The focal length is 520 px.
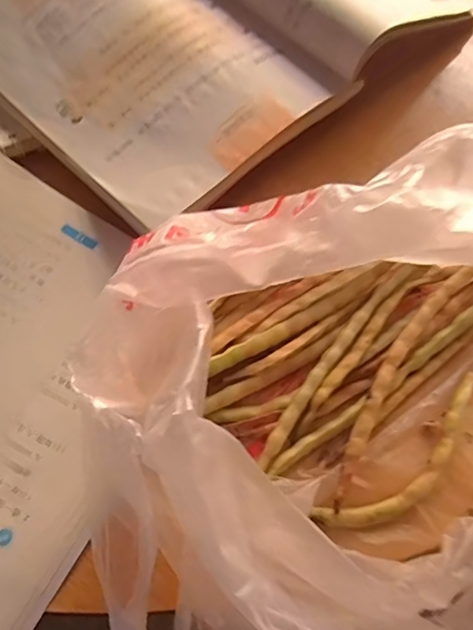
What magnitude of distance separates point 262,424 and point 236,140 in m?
0.172

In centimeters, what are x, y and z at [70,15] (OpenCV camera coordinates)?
(-10.7, -19.3, 37.3)

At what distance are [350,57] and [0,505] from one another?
332 mm

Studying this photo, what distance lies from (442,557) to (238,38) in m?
0.333

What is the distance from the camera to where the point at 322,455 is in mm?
259

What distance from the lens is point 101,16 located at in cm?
37.1

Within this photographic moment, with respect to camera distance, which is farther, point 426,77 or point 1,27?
point 426,77

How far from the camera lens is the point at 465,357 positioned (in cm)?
27.7

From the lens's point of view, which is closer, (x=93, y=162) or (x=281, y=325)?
(x=281, y=325)

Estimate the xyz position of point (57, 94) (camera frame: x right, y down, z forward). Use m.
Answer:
(-0.112, -0.136, 0.354)

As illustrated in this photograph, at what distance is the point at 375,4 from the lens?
0.377m

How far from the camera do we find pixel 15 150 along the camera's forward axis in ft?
1.156

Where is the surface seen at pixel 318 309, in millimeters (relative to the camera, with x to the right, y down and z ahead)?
(45, -2, 285)

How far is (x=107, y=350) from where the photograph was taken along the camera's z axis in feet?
0.791

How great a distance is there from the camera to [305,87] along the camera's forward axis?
0.349m

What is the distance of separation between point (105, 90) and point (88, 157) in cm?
4.9

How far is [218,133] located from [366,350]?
15.9 cm

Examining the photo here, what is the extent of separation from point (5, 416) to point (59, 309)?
6.7 cm

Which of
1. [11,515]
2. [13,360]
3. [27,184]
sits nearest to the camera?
[11,515]

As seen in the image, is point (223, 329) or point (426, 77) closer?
point (223, 329)

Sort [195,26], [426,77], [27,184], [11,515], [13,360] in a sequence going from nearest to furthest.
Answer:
[11,515] < [13,360] < [27,184] < [195,26] < [426,77]

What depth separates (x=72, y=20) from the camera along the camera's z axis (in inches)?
14.64

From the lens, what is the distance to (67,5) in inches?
14.82
